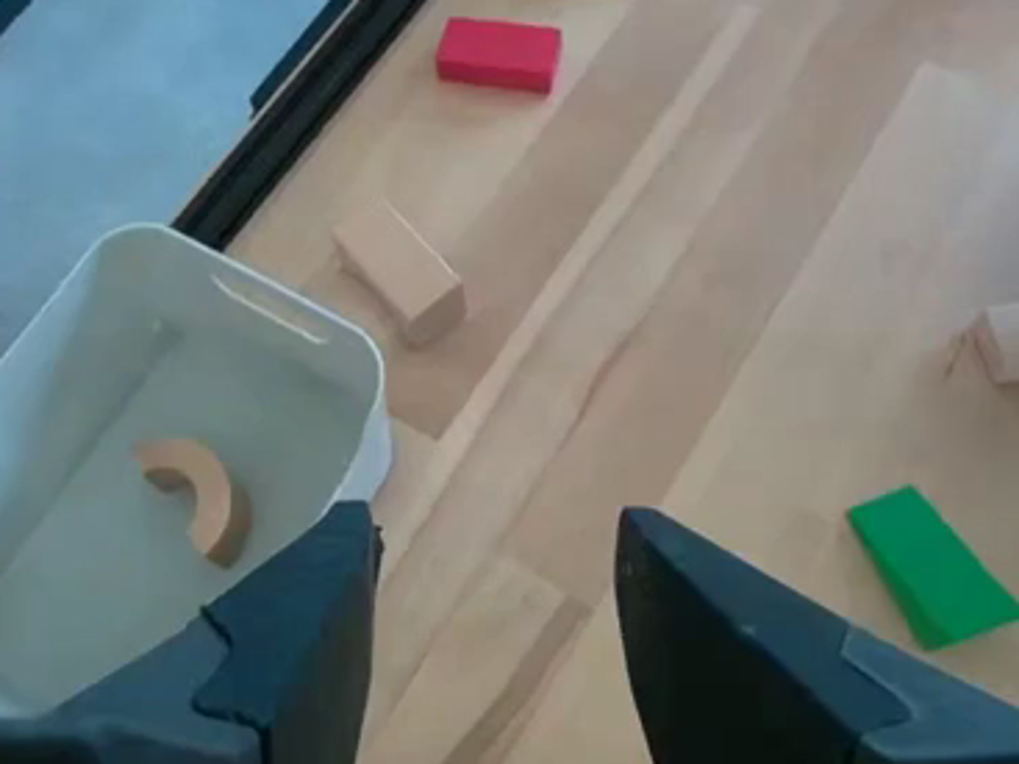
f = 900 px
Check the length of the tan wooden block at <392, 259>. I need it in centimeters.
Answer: That's around 6.6 centimeters.
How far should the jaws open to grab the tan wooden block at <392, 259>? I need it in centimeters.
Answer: 3.2 centimeters or so.
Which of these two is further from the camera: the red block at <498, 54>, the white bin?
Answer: The red block, it's more distant.
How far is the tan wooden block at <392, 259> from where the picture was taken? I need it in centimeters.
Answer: The depth is 40.4 centimeters.
